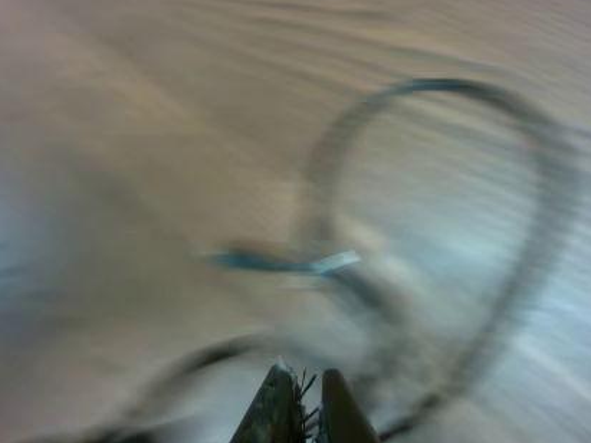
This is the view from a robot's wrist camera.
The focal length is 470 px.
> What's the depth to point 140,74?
34.2cm
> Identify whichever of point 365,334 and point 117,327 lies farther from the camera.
point 117,327
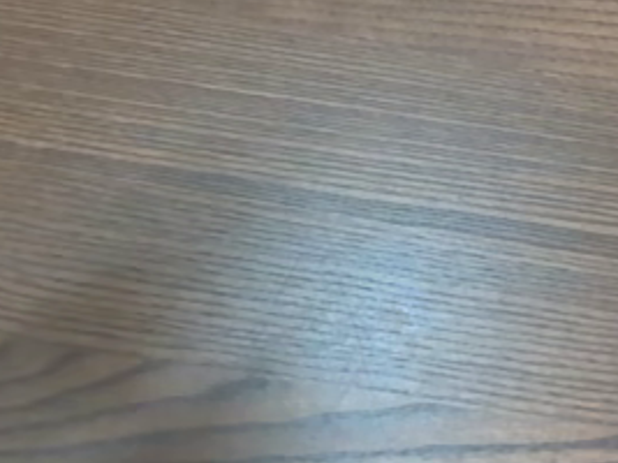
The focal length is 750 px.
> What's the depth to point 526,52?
38.8cm
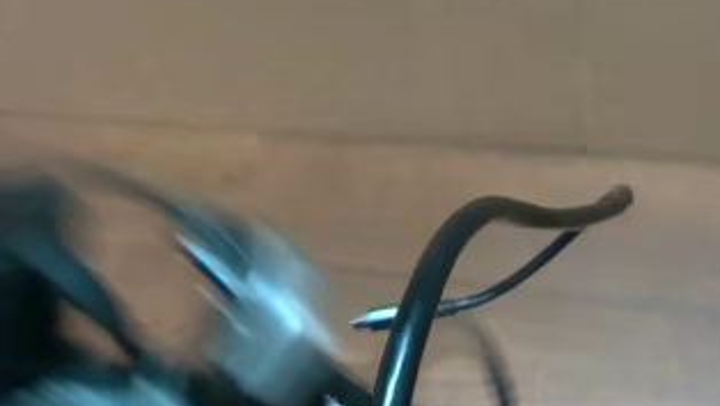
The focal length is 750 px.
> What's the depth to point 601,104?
69.6cm
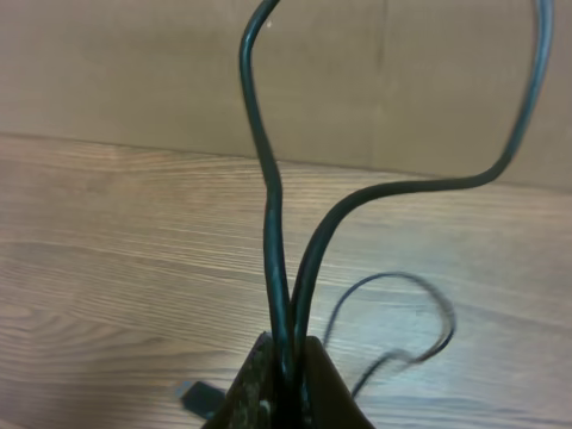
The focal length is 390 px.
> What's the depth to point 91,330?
48.1cm
